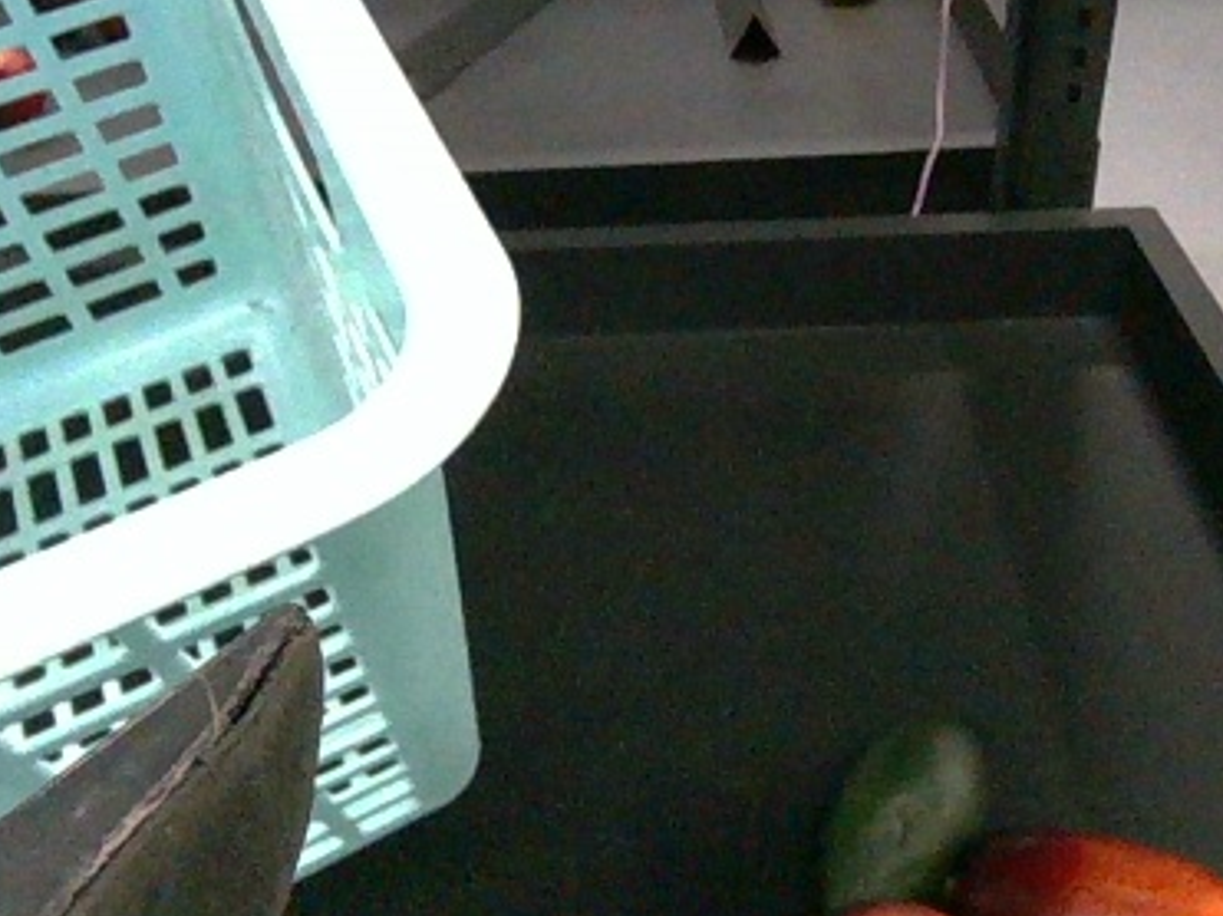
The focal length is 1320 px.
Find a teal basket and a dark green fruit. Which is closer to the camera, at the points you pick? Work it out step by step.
Teal basket: pixel (110, 301), depth: about 42.3 cm
Dark green fruit: pixel (908, 812), depth: about 50.3 cm
Compare the depths: 42.3 < 50.3
Closer: teal basket
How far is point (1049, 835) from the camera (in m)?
0.497
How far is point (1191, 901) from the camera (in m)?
0.464
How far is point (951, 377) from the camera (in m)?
0.834
